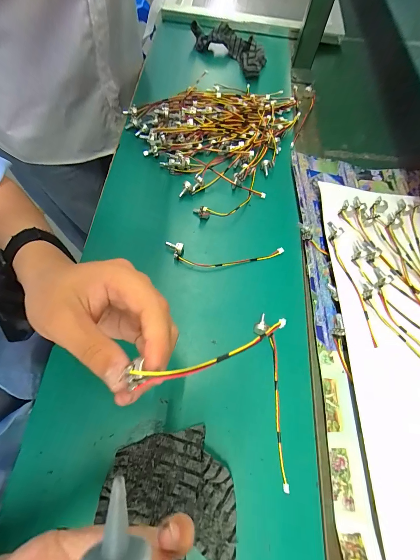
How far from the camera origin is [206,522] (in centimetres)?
24.2

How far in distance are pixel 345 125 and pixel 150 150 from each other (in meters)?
0.532

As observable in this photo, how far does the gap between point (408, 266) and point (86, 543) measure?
0.429 meters

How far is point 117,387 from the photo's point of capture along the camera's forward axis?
0.487ft

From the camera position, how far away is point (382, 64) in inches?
20.11

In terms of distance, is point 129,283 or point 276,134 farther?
point 276,134

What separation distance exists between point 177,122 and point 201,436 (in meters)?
0.445

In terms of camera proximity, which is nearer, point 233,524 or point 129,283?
point 129,283

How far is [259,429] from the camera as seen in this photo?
1.105 ft

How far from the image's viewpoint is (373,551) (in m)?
0.237

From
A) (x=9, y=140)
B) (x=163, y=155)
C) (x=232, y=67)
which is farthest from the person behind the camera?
(x=232, y=67)

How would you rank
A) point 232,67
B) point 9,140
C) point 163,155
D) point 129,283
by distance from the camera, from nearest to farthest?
point 129,283 < point 163,155 < point 9,140 < point 232,67

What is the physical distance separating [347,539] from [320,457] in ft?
0.208

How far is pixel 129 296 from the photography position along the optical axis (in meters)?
0.162

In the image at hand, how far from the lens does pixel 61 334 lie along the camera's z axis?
0.160m

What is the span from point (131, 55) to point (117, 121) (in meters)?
0.117

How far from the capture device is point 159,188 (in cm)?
45.1

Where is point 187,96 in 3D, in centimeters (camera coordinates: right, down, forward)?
(-3.9, -31.5, 44.6)

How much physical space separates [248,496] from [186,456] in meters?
0.125

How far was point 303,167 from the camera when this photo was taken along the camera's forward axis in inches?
16.86

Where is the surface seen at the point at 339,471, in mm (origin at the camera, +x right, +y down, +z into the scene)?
(130, 193, 262)

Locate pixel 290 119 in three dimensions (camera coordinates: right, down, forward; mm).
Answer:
(148, -296, 480)
